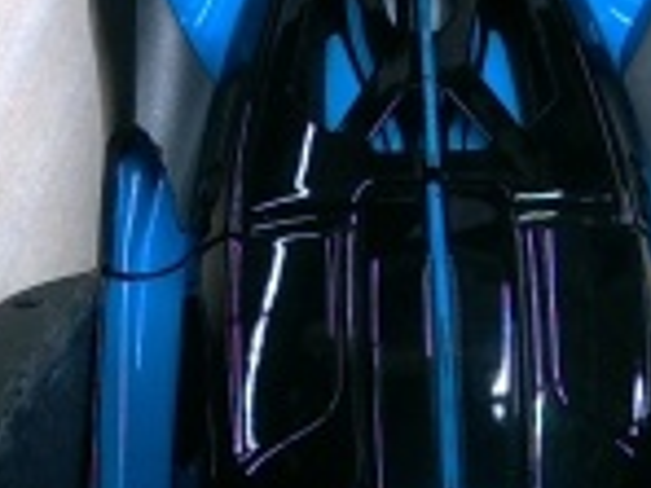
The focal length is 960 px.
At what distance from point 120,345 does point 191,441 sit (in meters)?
0.011

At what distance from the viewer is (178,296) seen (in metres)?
0.087

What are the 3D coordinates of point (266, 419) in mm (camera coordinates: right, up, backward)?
(-5, -15, -80)

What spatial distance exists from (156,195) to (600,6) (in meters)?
0.045

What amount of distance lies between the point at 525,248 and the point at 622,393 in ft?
0.048

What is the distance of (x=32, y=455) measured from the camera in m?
0.073

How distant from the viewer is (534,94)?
0.087 meters

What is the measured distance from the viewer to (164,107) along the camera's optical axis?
0.090m

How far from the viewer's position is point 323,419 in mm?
79

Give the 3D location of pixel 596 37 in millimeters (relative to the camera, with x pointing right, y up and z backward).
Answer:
(25, 19, -89)

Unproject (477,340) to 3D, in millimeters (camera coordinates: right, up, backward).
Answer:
(13, -8, -79)

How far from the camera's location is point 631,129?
3.44 inches

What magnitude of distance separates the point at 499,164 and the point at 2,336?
0.149 ft

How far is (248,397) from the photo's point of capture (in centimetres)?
8.1

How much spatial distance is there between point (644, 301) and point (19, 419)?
52 mm

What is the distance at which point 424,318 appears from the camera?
0.080m

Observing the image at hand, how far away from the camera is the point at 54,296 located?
0.089 meters
